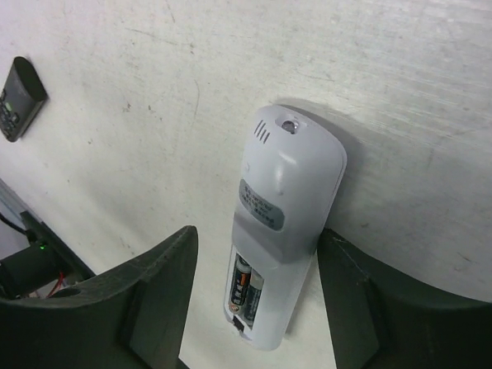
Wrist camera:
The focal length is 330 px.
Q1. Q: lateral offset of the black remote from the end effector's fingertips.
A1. 21 cm to the left

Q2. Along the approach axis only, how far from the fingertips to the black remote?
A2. 17 cm

